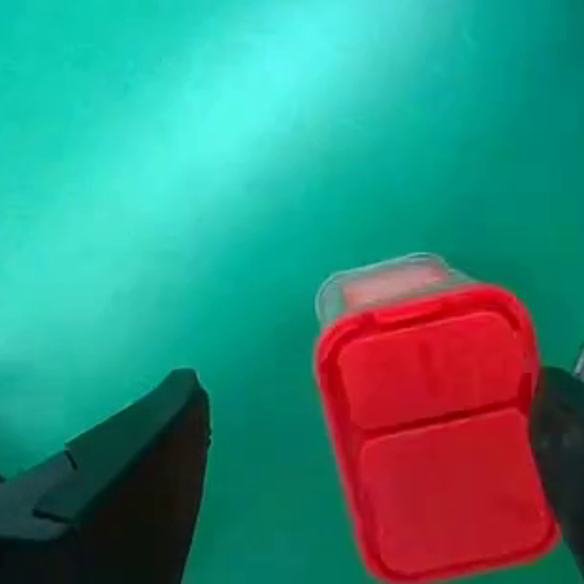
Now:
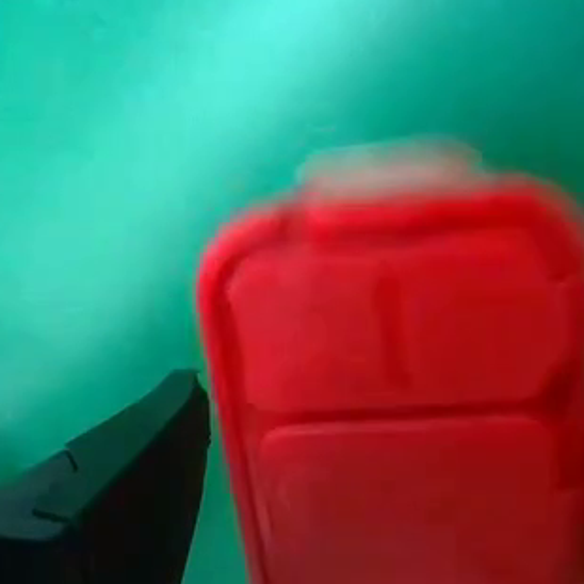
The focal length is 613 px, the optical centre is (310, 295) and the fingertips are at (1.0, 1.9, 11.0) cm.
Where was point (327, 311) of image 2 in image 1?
[393, 364]
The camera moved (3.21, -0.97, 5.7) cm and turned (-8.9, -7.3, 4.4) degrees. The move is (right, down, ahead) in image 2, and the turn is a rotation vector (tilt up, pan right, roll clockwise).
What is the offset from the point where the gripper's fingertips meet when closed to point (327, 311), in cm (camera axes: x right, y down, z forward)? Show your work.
Match in image 1: (393, 364)
Lens distortion: small
With the camera's turn undone = (393, 364) rotated by (8.9, 7.3, -4.4) degrees = (475, 259)
Parallax in x = 475 − 327 = 148 px
Pixels from centre = 475 − 310 = 165 px
Depth = (focal length × move right − pixels from centre × move ahead) ÷ parallax = (613 × 3.21 − 165 × 5.7) ÷ 148 = (1967.73 − 940.5) ÷ 148 = 1027.23 ÷ 148 = 6.9 cm
Right of the camera = (x − centre x) × depth ÷ focal length = (327 − 310) × 6.9 ÷ 613 = 0.2 cm
Down from the camera = (y − centre y) × depth ÷ focal length = (311 − 295) × 6.9 ÷ 613 = 0.2 cm
Offset = (right, down, depth) − fingertips = (0.2, 0.2, 6.9) − (1.0, 1.9, 11.0) = (-0.8, -1.7, -4.1) cm
Between the fingers? no
